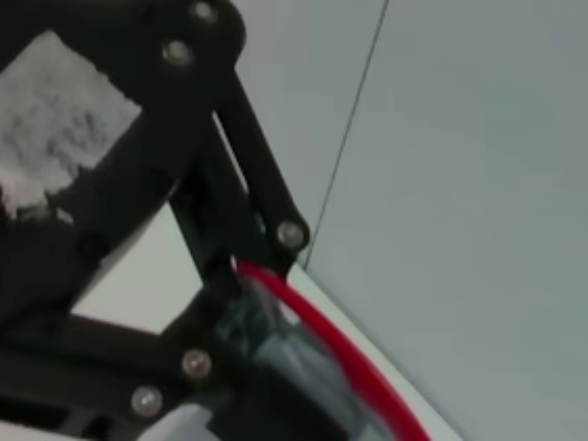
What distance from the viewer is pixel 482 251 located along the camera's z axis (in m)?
0.566

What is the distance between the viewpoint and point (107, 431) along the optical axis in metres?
0.173

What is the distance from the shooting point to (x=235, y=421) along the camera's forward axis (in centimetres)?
17.5

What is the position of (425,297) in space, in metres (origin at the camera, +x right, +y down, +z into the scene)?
(0.063, 0.037, 0.602)

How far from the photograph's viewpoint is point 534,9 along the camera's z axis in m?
0.532

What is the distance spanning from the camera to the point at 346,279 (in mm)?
661

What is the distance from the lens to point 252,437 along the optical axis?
0.577 ft

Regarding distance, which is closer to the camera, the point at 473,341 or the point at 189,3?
the point at 189,3

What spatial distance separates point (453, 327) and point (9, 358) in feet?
1.438

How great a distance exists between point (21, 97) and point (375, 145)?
467mm

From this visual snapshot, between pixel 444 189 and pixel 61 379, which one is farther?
pixel 444 189

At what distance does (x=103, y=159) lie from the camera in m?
0.172

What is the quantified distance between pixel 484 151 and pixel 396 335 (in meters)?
0.113

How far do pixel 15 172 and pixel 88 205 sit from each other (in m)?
0.010

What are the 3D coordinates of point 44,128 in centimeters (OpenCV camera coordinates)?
(-3.3, -1.2, 17.1)

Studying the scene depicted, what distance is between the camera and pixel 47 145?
0.170 m

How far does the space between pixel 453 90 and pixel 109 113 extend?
419 mm

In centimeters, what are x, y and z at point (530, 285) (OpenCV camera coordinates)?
(10.2, 2.8, 54.0)

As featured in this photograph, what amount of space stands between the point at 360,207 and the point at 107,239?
480mm

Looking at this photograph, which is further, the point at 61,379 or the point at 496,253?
the point at 496,253

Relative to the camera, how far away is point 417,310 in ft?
1.996
